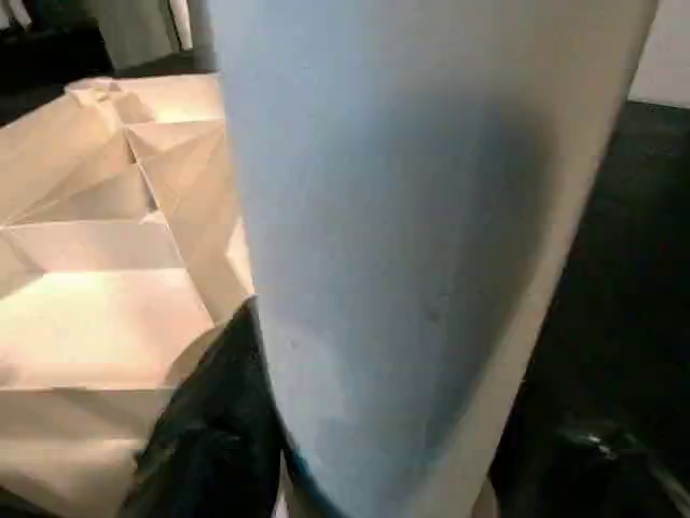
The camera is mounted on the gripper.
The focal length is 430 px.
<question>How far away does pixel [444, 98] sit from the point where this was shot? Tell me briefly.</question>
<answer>4 cm or so.</answer>
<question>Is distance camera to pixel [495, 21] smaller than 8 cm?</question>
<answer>Yes</answer>
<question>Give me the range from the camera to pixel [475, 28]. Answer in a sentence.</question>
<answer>It's about 4 cm away.</answer>
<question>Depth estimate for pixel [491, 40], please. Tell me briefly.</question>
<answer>About 4 cm.</answer>
